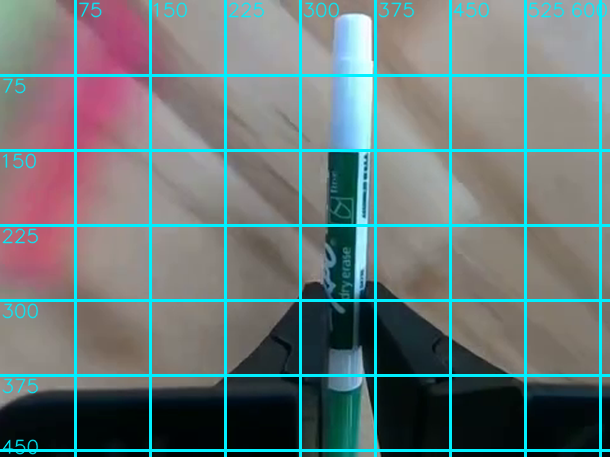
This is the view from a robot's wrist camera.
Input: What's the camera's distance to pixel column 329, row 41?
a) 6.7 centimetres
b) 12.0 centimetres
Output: b
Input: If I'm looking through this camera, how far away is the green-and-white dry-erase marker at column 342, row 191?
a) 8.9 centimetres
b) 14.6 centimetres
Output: a
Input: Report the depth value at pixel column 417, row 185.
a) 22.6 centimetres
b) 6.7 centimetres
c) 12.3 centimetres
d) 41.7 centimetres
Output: c
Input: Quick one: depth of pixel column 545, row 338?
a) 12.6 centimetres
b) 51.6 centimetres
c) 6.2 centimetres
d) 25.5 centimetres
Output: a
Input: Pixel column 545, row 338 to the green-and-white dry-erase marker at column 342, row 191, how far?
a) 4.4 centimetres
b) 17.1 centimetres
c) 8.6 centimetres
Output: c
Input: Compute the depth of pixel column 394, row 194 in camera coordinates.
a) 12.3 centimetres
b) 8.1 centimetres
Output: a
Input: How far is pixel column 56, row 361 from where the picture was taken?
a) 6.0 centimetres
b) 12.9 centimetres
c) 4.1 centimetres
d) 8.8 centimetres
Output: b
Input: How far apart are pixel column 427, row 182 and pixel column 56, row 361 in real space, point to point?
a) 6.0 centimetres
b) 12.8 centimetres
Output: b
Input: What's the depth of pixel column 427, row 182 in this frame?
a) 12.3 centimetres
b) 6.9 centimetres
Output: a
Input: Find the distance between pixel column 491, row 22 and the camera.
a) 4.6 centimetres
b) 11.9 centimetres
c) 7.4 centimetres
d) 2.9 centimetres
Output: b
